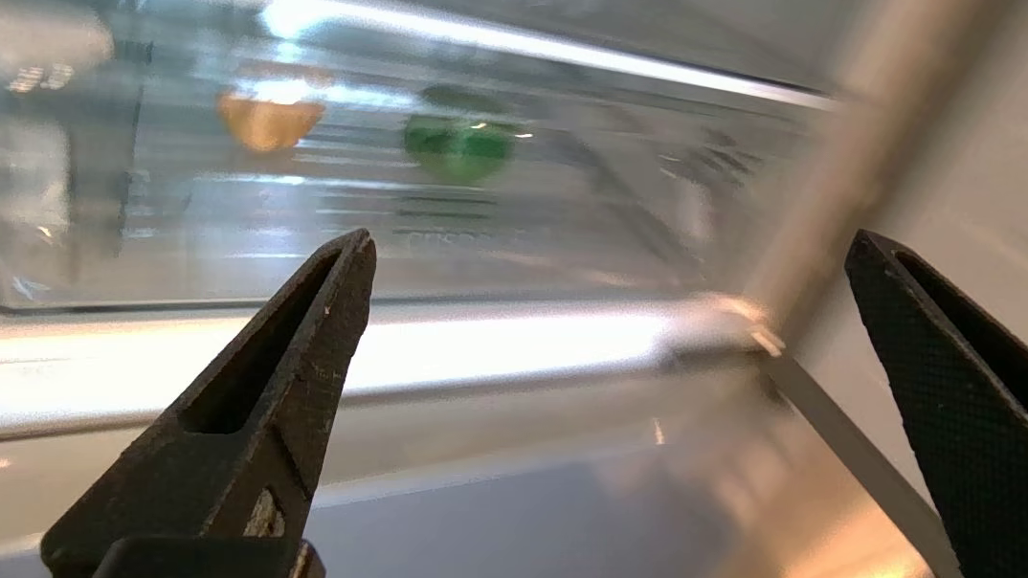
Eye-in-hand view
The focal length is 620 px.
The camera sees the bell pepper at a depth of 34 cm.
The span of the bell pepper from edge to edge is 6 cm.
